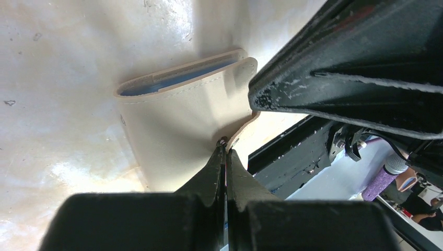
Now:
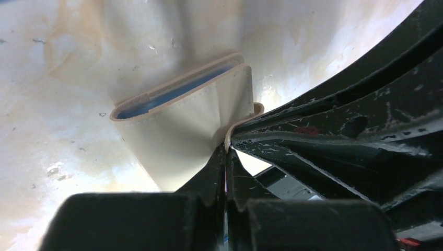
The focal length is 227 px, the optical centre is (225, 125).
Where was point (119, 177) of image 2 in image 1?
[65, 176]
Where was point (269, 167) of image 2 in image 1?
[258, 150]
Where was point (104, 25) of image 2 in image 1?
out of view
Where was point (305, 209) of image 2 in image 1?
on the gripper
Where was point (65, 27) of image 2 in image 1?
out of view
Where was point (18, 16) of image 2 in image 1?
out of view
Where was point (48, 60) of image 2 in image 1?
out of view
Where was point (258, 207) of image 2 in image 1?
on the gripper
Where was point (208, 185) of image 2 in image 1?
on the gripper
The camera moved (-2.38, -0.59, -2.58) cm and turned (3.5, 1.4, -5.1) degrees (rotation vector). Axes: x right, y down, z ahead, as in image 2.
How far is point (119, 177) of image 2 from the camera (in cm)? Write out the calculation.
Same point in image 1: (65, 176)
Lens distortion: small
Corrected for the turn = (65, 176) rotated by (-3.5, -1.4, 5.1) degrees = (50, 177)
Parallax in x = 50 − 119 = -69 px
Pixels from centre = 50 − 225 = -175 px
Depth = (focal length × move right − pixels from centre × move ahead) / parallax = (227 × (-2.38) − (-175) × (-2.58)) / (-69) = (-540.26 − 451.5) / (-69) = -991.76 / (-69) = 14.4 cm
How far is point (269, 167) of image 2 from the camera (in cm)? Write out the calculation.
Same point in image 1: (258, 150)
Lens distortion: small
Corrected for the turn = (258, 150) rotated by (-3.5, -1.4, 5.1) degrees = (250, 167)
Parallax in x = 250 − 269 = -19 px
Pixels from centre = 250 − 225 = 25 px
Depth = (focal length × move right − pixels from centre × move ahead) / parallax = (227 × (-2.38) − 25 × (-2.58)) / (-19) = (-540.26 − (-64.5)) / (-19) = -475.76 / (-19) = 25.0 cm
